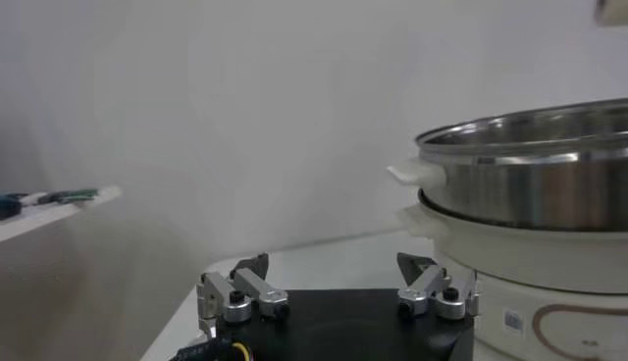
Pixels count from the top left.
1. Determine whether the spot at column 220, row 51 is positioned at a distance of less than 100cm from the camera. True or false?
True
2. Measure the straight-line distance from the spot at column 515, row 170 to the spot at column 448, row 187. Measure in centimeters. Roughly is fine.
Around 7cm, point to point.
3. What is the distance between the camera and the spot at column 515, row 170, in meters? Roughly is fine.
0.26m.
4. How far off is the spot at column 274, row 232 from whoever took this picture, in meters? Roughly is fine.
Somewhere near 0.71m.
